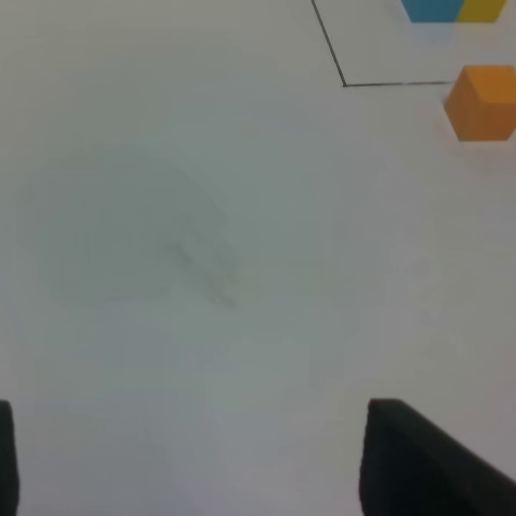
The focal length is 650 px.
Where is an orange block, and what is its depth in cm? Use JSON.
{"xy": [481, 101], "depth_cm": 47.5}
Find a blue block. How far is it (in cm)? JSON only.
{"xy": [443, 15], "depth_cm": 59.4}
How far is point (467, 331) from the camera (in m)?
0.403
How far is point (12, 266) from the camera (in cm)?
41.7
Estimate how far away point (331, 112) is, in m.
0.513
